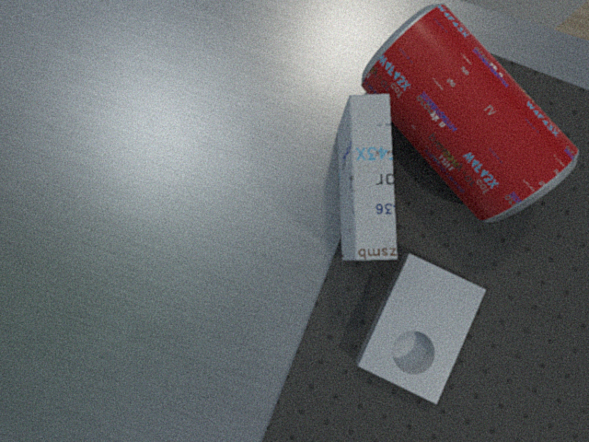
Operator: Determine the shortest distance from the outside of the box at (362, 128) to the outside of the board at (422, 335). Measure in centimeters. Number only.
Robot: 1.6
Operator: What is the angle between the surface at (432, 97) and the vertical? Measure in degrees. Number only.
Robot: 53
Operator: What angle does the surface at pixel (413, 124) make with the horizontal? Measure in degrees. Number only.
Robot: 72
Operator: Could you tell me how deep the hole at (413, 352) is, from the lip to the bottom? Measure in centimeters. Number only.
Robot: 1.0
